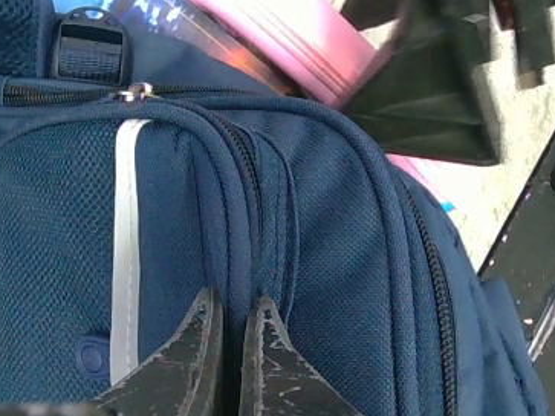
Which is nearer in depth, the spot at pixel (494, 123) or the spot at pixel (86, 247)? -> the spot at pixel (86, 247)
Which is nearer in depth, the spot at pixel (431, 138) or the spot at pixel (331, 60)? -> the spot at pixel (431, 138)
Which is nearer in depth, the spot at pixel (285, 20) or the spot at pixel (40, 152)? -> the spot at pixel (40, 152)
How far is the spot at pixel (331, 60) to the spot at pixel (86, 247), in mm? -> about 180 mm
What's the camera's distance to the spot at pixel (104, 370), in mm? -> about 155 mm
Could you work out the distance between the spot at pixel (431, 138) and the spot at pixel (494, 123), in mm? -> about 29 mm
